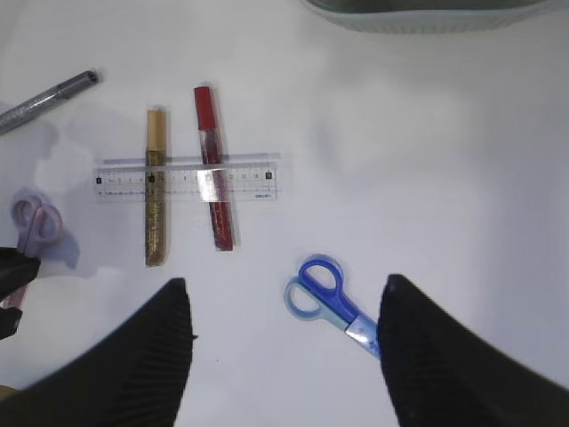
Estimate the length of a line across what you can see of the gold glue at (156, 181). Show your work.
Real size ≈ 13.1 cm
Endpoints: (156, 108), (156, 265)
Size in pixels = 265 - 108 = 157 px
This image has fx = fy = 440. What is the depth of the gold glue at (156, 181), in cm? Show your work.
Depth = focal length * real size / size in pixels = 440 * 13.1 / 157 = 36.7 cm
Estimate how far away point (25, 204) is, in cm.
41.4
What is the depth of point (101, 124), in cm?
38.0
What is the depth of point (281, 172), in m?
0.337
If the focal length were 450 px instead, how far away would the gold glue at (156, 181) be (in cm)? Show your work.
Depth = focal length * real size / size in pixels = 450 * 13.1 / 157 = 37.5 cm
